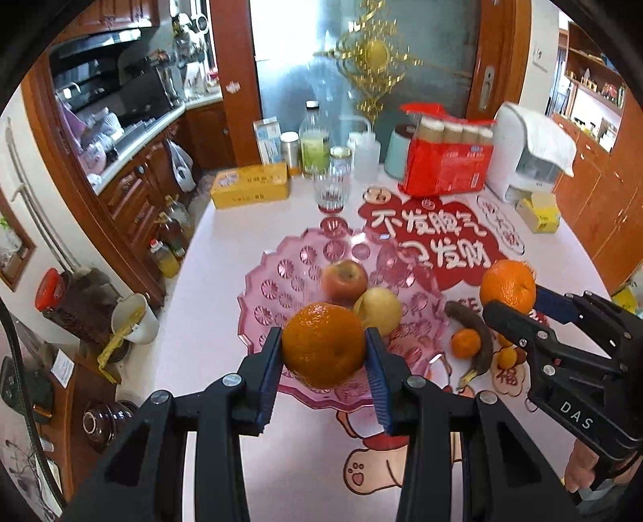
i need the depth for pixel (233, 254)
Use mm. 455 mm
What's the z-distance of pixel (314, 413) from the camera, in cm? 28.6 cm
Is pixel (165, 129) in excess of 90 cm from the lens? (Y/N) Y
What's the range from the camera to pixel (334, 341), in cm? 10.0 cm
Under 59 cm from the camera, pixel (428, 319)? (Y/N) Y
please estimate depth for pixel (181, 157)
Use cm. 143.0 cm
